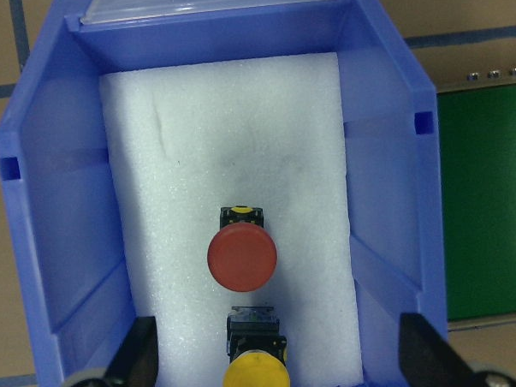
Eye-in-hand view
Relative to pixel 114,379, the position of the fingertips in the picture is higher.
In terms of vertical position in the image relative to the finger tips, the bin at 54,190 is further up.
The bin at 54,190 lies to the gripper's left.
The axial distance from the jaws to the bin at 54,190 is 0.053 m.
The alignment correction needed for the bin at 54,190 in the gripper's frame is 0.113 m left and 0.048 m up.
